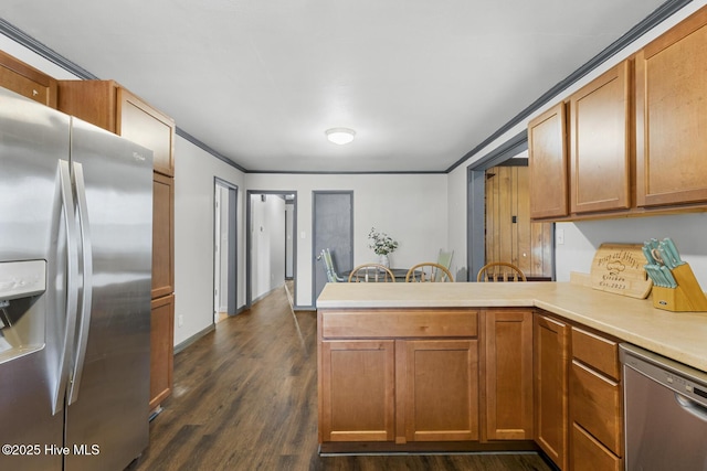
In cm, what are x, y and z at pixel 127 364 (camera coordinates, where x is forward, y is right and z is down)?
(172, -114, 65)

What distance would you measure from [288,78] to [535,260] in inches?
148

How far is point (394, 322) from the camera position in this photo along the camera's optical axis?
1.88 meters

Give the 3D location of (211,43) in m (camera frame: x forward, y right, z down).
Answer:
(1.99, -0.83, -1.12)

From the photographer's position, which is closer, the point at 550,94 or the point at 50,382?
the point at 50,382

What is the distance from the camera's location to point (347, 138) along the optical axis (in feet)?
11.8

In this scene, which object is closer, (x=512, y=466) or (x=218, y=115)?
(x=512, y=466)

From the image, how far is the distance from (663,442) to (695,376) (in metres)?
0.28

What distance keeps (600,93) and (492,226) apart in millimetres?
3036

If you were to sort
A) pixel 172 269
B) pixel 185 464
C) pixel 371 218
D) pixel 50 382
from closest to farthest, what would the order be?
pixel 50 382
pixel 185 464
pixel 172 269
pixel 371 218

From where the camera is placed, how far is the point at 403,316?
188 cm

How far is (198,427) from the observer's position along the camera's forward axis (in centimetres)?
221

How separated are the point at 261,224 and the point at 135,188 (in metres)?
4.97

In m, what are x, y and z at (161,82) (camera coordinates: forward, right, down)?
(2.49, -1.40, -1.12)

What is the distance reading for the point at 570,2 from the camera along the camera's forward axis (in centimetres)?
167

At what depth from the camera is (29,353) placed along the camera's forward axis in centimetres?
122

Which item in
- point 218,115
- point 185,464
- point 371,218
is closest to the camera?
point 185,464

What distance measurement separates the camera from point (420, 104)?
115 inches

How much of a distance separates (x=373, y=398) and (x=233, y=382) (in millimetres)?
1559

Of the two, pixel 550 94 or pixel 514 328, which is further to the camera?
pixel 550 94

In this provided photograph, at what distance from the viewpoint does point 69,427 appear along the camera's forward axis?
4.55 ft

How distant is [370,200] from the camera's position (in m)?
5.85

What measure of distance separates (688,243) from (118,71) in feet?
11.5
